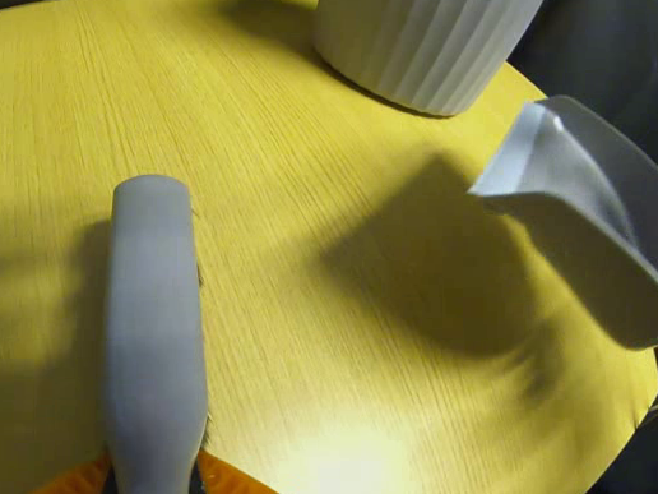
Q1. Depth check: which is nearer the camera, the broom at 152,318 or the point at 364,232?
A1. broom at 152,318

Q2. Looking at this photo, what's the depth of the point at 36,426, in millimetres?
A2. 120

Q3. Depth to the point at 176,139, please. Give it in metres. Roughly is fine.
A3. 0.23

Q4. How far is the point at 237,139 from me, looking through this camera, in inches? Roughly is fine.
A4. 10

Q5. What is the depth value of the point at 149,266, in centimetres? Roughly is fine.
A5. 12

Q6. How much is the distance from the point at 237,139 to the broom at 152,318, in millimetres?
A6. 175

